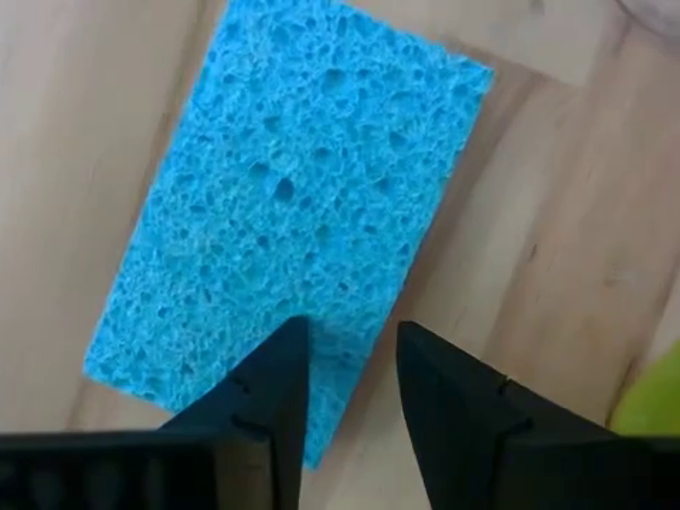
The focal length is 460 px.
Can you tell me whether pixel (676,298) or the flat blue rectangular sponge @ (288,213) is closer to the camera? flat blue rectangular sponge @ (288,213)
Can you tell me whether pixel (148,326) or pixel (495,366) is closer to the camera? pixel (148,326)
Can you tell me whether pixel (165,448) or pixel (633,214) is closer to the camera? pixel (165,448)
